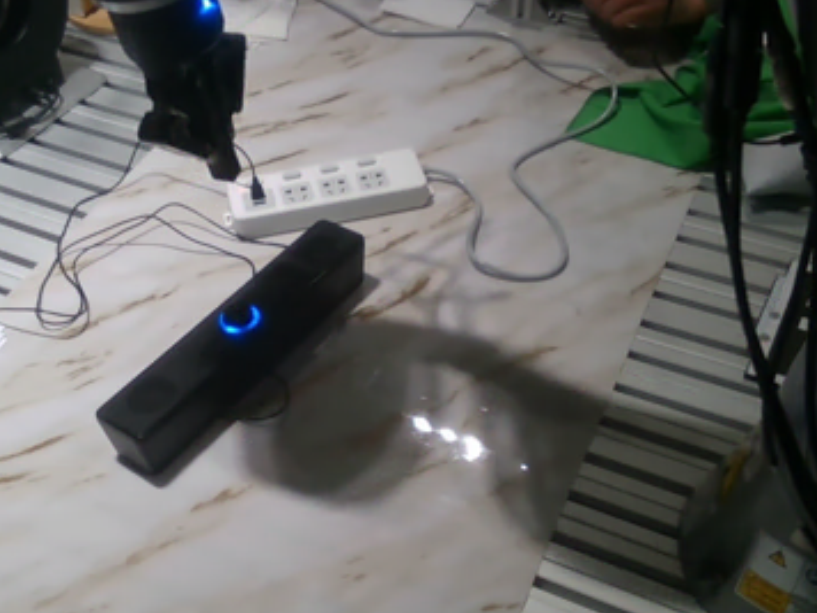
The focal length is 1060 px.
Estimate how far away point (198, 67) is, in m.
0.768
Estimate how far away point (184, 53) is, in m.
0.726
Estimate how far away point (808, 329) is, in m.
0.700
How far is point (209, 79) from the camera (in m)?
0.784
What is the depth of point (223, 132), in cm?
82.4
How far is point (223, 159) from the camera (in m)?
0.826
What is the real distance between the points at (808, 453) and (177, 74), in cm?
50.0
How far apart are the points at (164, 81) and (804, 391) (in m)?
0.483
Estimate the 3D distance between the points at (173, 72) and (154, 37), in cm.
3.3
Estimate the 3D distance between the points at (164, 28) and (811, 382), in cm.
48.8
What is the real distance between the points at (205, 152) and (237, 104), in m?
0.055
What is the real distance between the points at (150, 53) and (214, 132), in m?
0.090
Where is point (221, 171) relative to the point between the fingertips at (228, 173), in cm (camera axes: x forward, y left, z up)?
-2.2, 0.3, -0.2
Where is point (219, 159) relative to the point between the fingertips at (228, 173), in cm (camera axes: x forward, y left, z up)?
-2.8, 0.4, 0.5
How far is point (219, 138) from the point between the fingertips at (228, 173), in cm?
4.7
